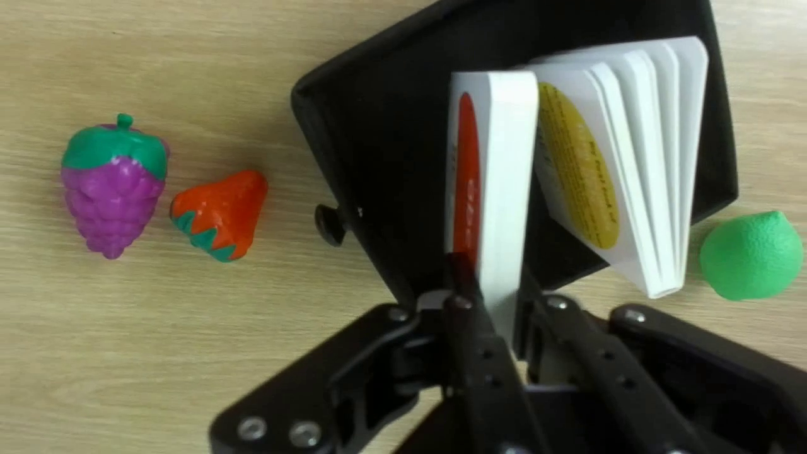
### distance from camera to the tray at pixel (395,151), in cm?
26.3 centimetres

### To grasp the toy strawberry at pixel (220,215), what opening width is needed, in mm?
42 millimetres

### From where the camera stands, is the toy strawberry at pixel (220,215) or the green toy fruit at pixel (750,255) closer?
the toy strawberry

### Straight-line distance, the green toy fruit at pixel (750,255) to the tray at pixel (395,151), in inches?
8.4 inches

